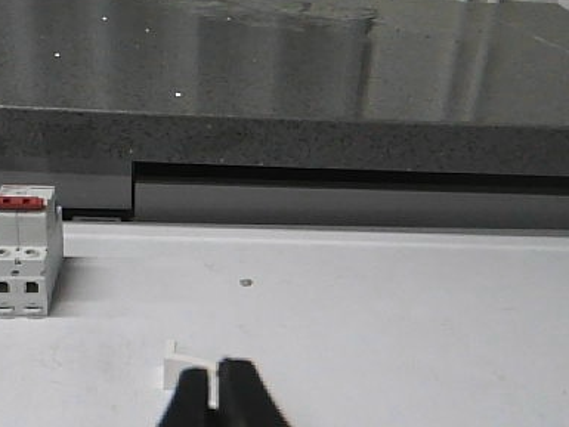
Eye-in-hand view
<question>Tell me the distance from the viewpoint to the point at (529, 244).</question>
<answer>approximately 60.9 centimeters</answer>
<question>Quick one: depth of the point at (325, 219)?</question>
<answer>approximately 61.1 centimeters</answer>
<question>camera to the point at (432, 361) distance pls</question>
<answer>approximately 45.1 centimeters</answer>
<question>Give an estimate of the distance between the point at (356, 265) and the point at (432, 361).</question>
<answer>approximately 11.7 centimeters</answer>
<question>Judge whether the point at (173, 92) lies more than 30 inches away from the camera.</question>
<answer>no</answer>
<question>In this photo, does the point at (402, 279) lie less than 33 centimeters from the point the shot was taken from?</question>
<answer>no</answer>
